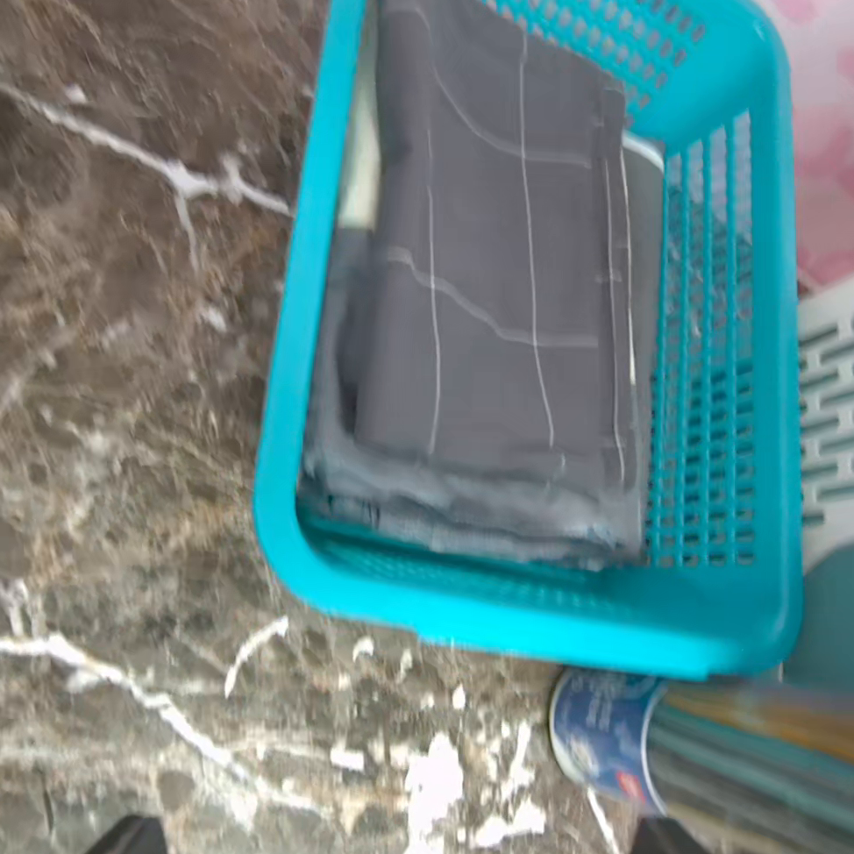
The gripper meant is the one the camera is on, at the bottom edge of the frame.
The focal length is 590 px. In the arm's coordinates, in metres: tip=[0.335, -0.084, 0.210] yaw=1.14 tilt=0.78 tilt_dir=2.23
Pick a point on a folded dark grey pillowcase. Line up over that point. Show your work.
Folded dark grey pillowcase: pixel (493, 290)
Going straight down, the gripper lands at: (219, 717)
Gap right in the picture ≈ 0.097 m
Gap up in the picture ≈ 0.179 m
Picture right, in the arm's axes = (cos(yaw), sin(yaw)) = (cos(1.14), sin(1.14)) = (0.418, 0.909)
Picture up, in the arm's axes = (-sin(yaw), cos(yaw)) = (-0.909, 0.418)
Move = gap right × picture right + gap up × picture up = 0.097 × (0.418, 0.909) + 0.179 × (-0.909, 0.418) = (-0.122, 0.163) m
New position = tip + move = (0.335, -0.084) + (-0.122, 0.163) = (0.213, 0.079) m
Distance to move = √((-0.122)² + 0.163²) = 0.204 m
Lined up already (within 0.02 m)? 0.204 ≥ 0.02, so no
